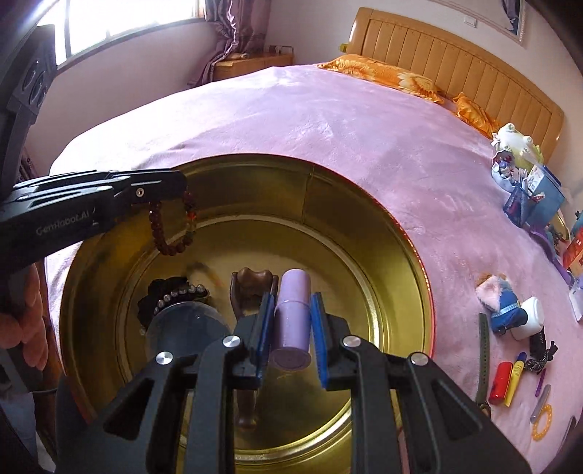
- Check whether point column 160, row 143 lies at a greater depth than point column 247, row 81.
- no
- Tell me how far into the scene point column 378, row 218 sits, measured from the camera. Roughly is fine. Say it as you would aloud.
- one hundred seventy-five millimetres
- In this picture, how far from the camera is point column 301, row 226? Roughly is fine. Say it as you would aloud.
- two hundred fifty-five millimetres
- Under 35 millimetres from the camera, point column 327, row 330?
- no
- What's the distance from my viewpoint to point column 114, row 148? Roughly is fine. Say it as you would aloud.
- three hundred seventy millimetres
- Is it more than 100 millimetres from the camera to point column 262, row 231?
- yes
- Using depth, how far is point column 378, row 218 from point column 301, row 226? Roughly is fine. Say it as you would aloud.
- one hundred one millimetres
